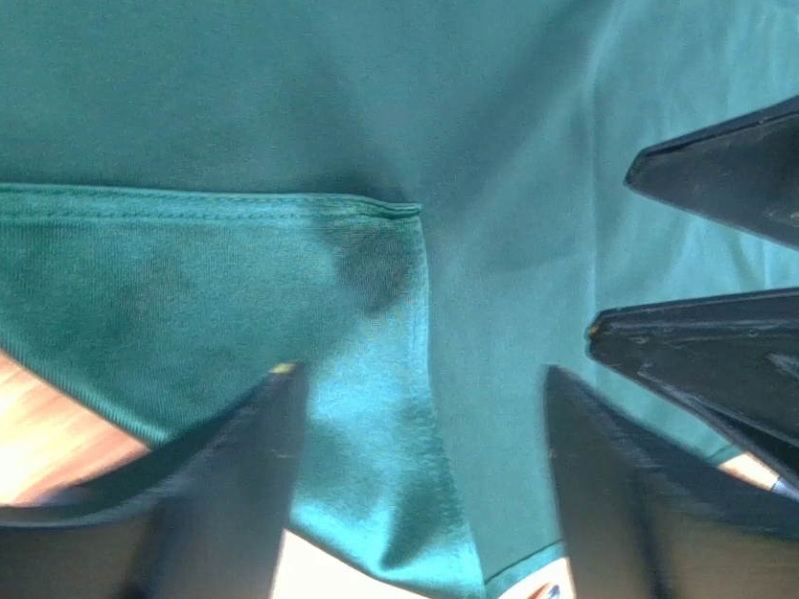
Prompt: From the tips of the fingers, how far is it to the cloth at (114,97)? No need to be exact.
Response: 10cm from the fingertips.

